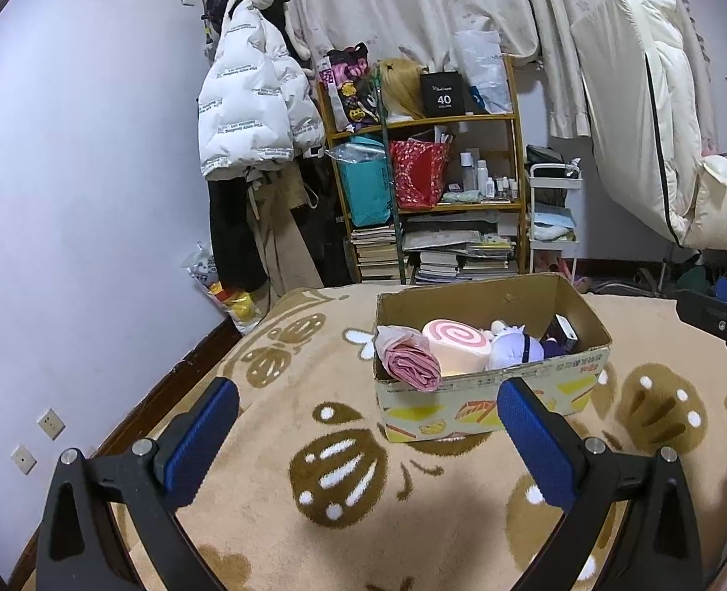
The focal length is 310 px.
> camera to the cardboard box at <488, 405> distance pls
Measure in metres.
approximately 0.269 metres
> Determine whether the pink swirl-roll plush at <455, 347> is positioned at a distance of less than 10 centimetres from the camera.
no
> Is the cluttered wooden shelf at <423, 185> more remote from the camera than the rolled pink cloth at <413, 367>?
yes
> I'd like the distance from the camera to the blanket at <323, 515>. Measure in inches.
approximately 9.9 inches
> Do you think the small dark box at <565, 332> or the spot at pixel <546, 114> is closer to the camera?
the small dark box at <565, 332>
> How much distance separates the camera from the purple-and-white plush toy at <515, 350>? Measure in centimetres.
approximately 28.8 centimetres
